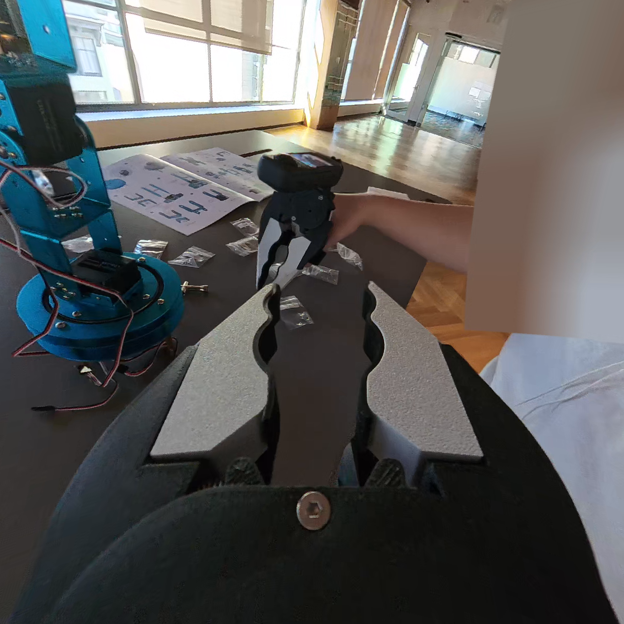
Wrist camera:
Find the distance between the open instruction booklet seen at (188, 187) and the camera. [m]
0.598m
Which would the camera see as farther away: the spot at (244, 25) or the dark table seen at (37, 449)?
the spot at (244, 25)
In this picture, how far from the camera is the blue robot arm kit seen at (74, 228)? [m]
0.211m
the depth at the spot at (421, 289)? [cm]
240.7cm
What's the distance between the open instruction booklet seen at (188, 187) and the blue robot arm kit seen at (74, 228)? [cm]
44.1cm
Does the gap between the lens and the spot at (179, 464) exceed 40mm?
yep
